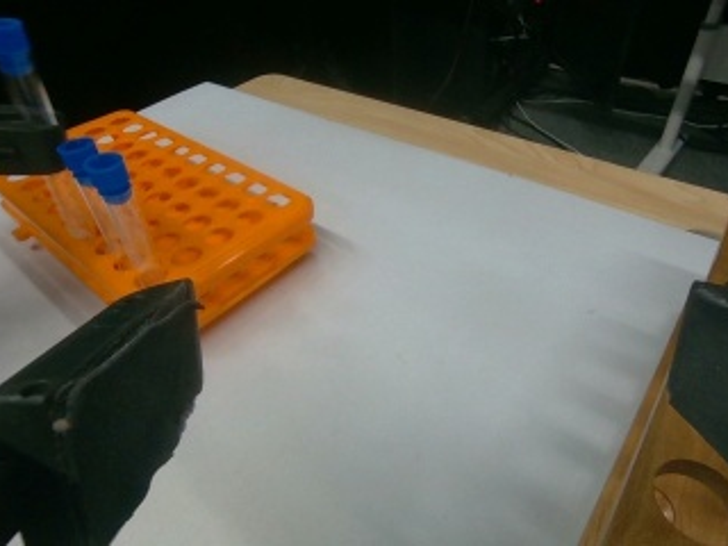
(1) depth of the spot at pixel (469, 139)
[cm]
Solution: 49.0 cm
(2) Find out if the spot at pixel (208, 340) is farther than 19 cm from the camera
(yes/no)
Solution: yes
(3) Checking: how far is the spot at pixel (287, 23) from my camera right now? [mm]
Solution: 1523 mm
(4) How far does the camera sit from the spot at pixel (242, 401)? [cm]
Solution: 26.4 cm
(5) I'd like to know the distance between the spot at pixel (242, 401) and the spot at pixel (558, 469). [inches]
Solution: 6.3 in
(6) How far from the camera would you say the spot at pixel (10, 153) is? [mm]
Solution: 227 mm
